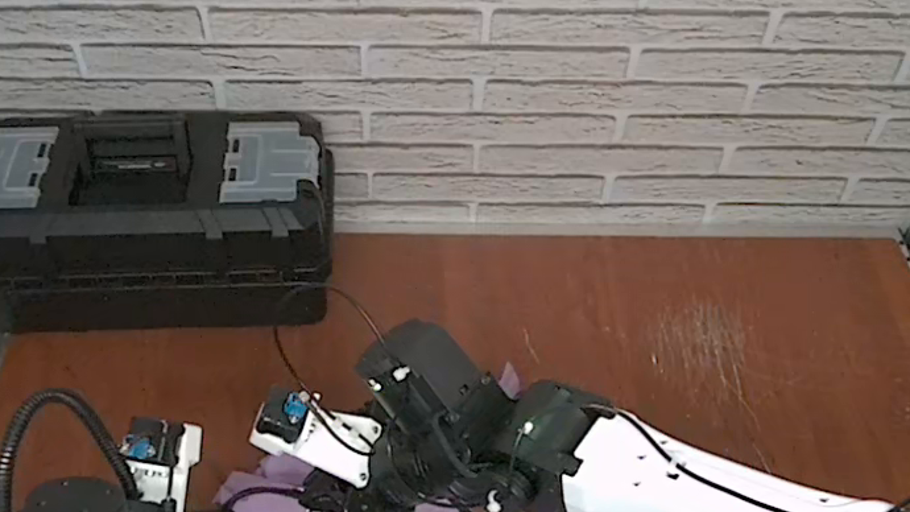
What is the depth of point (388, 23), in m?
1.048
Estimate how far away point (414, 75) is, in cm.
109.7
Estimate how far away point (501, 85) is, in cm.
111.3
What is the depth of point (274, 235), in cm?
99.9
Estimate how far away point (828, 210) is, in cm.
125.9
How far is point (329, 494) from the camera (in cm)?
72.4
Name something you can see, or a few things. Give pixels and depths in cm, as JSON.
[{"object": "black plastic toolbox", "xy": [52, 222], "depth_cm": 99.5}]
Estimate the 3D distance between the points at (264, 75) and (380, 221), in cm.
25.4
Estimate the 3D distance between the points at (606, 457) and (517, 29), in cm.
63.8
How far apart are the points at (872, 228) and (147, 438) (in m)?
1.026
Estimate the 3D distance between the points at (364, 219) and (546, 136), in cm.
26.6
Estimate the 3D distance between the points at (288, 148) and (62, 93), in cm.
28.3
